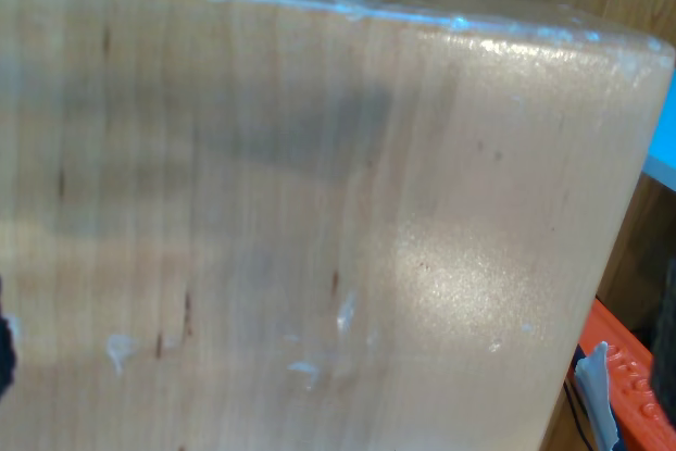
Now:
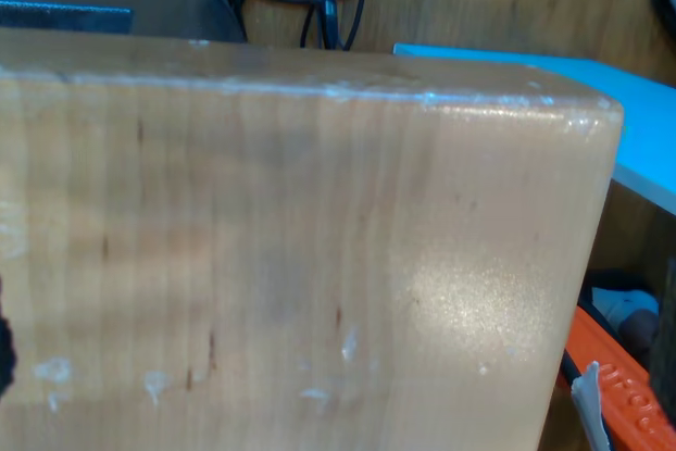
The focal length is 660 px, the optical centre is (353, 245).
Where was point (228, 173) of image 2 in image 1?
[213, 101]
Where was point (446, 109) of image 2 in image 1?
[476, 38]
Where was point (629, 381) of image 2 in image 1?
[633, 364]
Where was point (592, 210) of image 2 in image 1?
[630, 171]
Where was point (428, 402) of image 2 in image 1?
[430, 381]
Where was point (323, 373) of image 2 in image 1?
[314, 344]
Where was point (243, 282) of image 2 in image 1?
[227, 234]
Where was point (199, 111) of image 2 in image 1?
[180, 20]
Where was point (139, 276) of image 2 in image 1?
[102, 221]
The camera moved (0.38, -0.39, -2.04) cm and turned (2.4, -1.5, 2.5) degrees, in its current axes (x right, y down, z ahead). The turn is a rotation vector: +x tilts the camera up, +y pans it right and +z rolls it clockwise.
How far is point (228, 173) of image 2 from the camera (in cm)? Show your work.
In image 1: (213, 101)
Lens distortion: small
Without the rotation = (213, 101) rotated by (-2.4, 1.5, -2.5) degrees = (227, 136)
Disparity in y = 136 - 173 = -37 px
Pixels from centre = 136 - 245 = -109 px
Depth = (focal length × move down - pixels from centre × move ahead) / disparity = (660 × (-0.39) - (-109) × (-2.04)) / (-37) = (-257.4 - 222.36) / (-37) = -479.76 / (-37) = 13.0 cm
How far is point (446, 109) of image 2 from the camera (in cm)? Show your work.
In image 1: (476, 38)
Lens distortion: small
Without the rotation = (476, 38) rotated by (-2.4, 1.5, -2.5) degrees = (484, 62)
Disparity in y = 62 - 109 = -47 px
Pixels from centre = 62 - 245 = -183 px
Depth = (focal length × move down - pixels from centre × move ahead) / disparity = (660 × (-0.39) - (-183) × (-2.04)) / (-47) = (-257.4 - 373.32) / (-47) = -630.72 / (-47) = 13.4 cm
